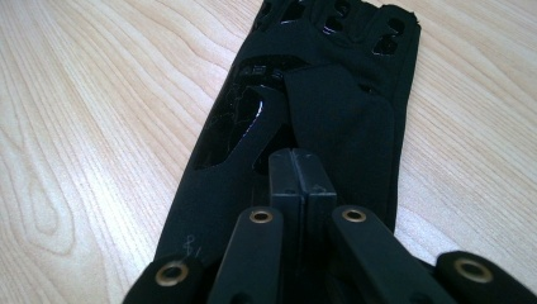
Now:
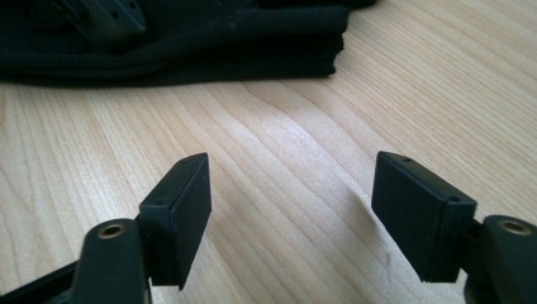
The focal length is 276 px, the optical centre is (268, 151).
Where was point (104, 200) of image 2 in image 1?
[80, 140]
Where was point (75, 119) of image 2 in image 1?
[54, 83]
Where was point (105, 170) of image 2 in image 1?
[80, 118]
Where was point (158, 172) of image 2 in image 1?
[122, 118]
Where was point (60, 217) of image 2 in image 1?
[45, 153]
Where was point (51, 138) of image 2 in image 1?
[35, 98]
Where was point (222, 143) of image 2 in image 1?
[173, 94]
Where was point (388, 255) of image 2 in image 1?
hidden
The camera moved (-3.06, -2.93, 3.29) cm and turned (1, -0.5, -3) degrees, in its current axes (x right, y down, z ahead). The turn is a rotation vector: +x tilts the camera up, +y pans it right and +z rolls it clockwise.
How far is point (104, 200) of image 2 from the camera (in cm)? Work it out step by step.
In image 1: (80, 140)
Lens distortion: small
Corrected for the turn = (80, 140) rotated by (-1, 0.5, 3) degrees = (84, 135)
Parallax in y = 135 - 200 = -65 px
Pixels from centre = 135 - 151 = -16 px
Depth = (focal length · move down - pixels from centre · move ahead) / parallax = (276 · (-2.93) - (-16) · 3.29) / (-65) = (-808.68 - (-52.64)) / (-65) = -756.04 / (-65) = 11.6 cm
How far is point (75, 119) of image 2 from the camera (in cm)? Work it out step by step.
In image 1: (54, 83)
Lens distortion: small
Corrected for the turn = (54, 83) rotated by (-1, 0.5, 3) degrees = (62, 78)
Parallax in y = 78 - 119 = -41 px
Pixels from centre = 78 - 151 = -73 px
Depth = (focal length · move down - pixels from centre · move ahead) / parallax = (276 · (-2.93) - (-73) · 3.29) / (-41) = (-808.68 - (-240.17)) / (-41) = -568.51 / (-41) = 13.9 cm
